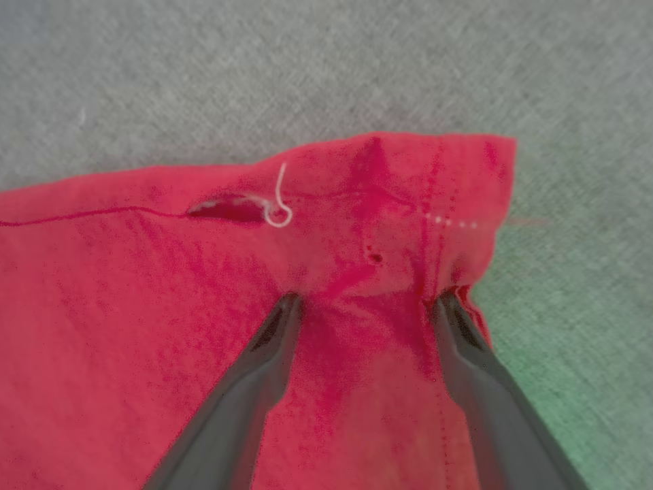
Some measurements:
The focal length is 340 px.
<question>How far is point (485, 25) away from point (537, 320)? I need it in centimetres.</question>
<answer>7.5 cm</answer>
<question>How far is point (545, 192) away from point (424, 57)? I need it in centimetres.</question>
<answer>4.5 cm</answer>
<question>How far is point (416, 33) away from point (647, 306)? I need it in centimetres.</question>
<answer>9.0 cm</answer>
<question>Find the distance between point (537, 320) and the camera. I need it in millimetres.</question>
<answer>84 mm</answer>
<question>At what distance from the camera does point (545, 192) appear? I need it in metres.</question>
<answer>0.079 m</answer>
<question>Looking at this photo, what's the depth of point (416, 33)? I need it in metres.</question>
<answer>0.080 m</answer>
